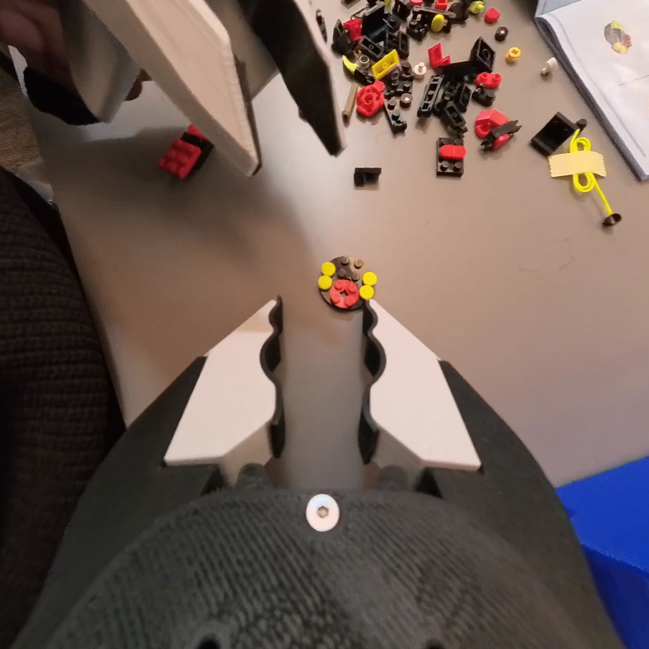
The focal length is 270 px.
The picture puts the surface at (381,71) at a depth of 18.1 cm.
The picture puts the surface at (176,626) at a depth of 3.8 cm.
The picture puts the surface at (543,335) at a depth of 15.6 cm.
